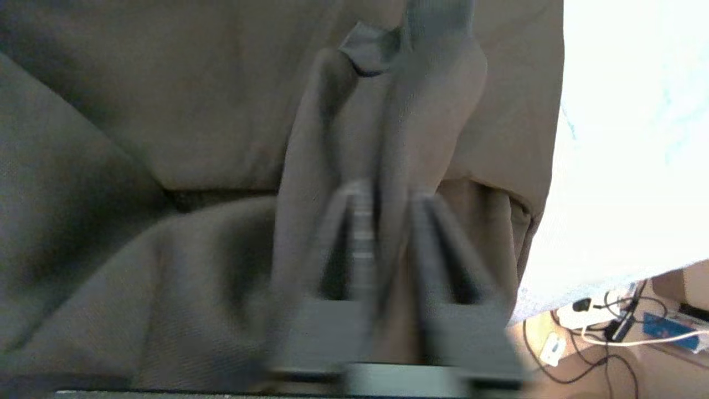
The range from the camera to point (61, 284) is 16.7 centimeters.
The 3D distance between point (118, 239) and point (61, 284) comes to 3.1 centimeters.
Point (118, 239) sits 17.3 centimeters from the camera.
